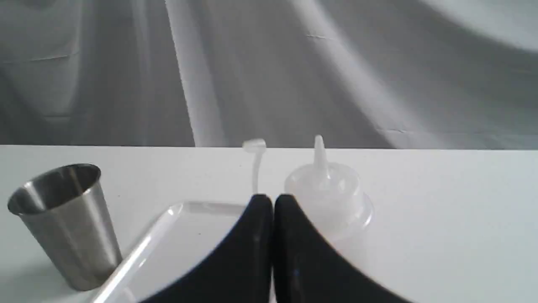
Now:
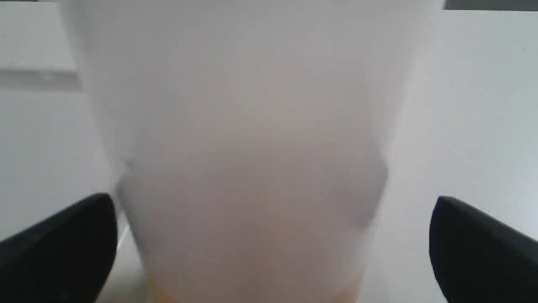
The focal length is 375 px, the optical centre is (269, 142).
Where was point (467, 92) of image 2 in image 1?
[474, 225]
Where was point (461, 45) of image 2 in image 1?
[483, 183]
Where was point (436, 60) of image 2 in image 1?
[459, 198]
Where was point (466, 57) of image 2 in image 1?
[483, 195]
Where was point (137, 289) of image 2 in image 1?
out of view
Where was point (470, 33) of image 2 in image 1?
[494, 171]
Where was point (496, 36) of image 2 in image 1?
[515, 173]
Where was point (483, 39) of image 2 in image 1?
[503, 177]
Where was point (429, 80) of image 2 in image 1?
[449, 215]
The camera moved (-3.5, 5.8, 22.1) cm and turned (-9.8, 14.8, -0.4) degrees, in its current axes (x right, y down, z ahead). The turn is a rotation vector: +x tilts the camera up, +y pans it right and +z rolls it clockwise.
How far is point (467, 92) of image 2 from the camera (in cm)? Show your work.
In image 1: (474, 225)
Lens distortion: small
With the camera's turn undone = (474, 225) rotated by (9.8, -14.8, 0.4) degrees = (358, 156)
Disparity in x = 358 - 467 = -109 px
Pixels from centre = 358 - 269 = 89 px
Depth = (focal length × move right - pixels from centre × move ahead) / disparity = (375 × (-3.5) - 89 × 22.1) / (-109) = (-1312.5 - 1966.9) / (-109) = -3279.4 / (-109) = 30.1 cm
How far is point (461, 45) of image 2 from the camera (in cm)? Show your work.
In image 1: (483, 183)
Lens distortion: small
With the camera's turn undone = (483, 183) rotated by (9.8, -14.8, 0.4) degrees = (368, 118)
Disparity in x = 368 - 461 = -93 px
Pixels from centre = 368 - 269 = 99 px
Depth = (focal length × move right - pixels from centre × move ahead) / disparity = (375 × (-3.5) - 99 × 22.1) / (-93) = (-1312.5 - 2187.9) / (-93) = -3500.4 / (-93) = 37.6 cm
